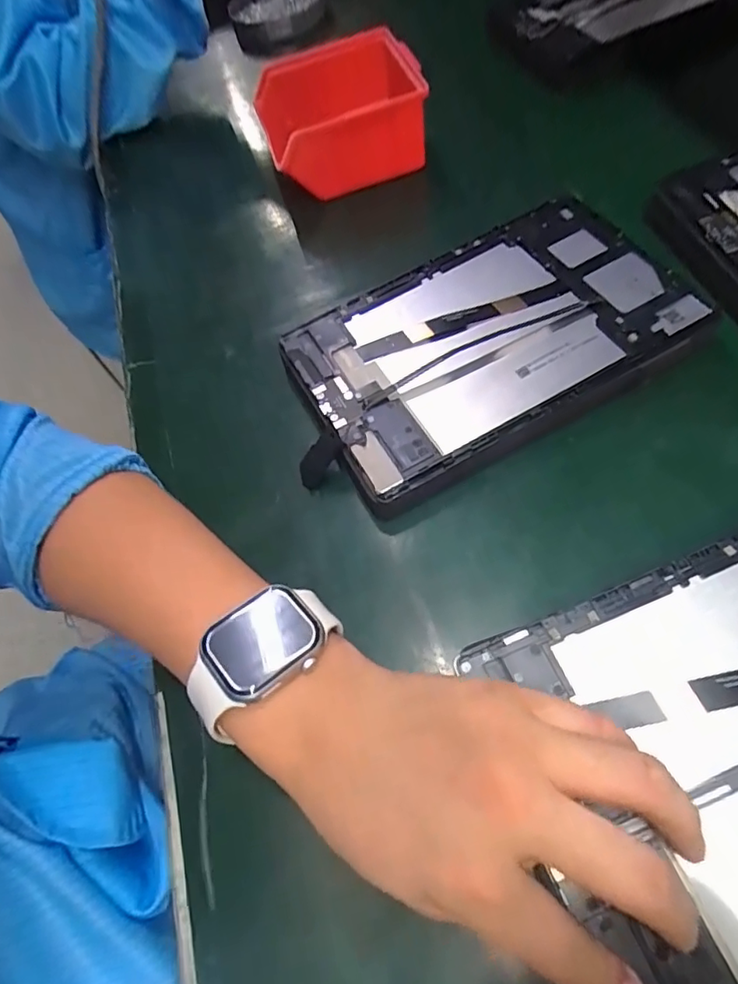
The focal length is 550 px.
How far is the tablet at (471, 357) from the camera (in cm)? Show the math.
Opposite edges: (301, 480), (680, 277)
Actual size ~ 28.1 cm
Size in pixels = sqrt((680 - 301)**2 + (480 - 277)**2) = 430 px
Distance = focal length * actual size / size in pixels = 550 * 28.1 / 430 = 35.9 cm
